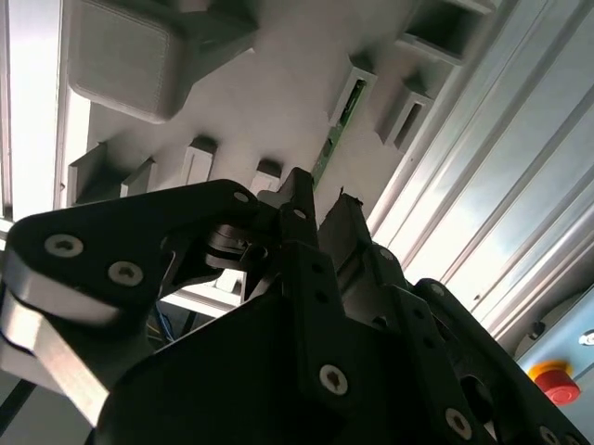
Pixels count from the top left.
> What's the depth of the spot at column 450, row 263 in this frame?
about 30.2 cm
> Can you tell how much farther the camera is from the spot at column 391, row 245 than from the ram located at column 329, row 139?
about 5.5 cm
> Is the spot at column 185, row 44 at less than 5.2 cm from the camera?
no
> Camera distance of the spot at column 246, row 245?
about 11.4 cm
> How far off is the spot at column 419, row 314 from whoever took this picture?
about 9.4 cm
